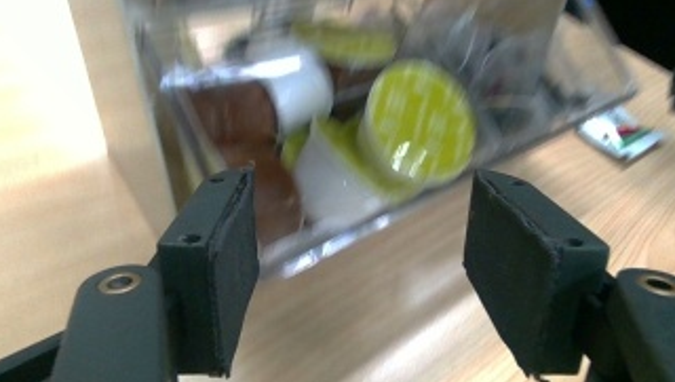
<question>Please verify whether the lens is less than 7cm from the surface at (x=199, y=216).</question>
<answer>No.</answer>
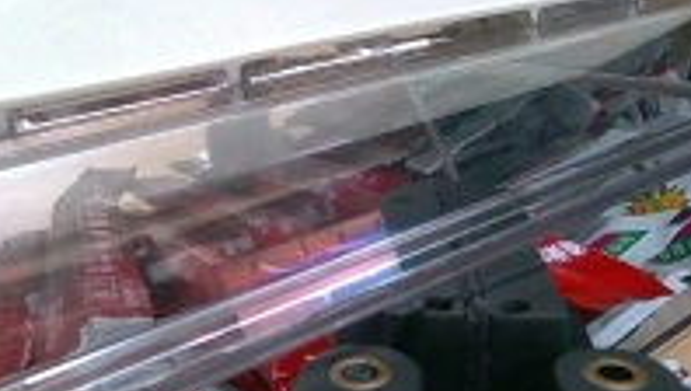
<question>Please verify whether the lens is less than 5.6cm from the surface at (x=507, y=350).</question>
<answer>No.</answer>
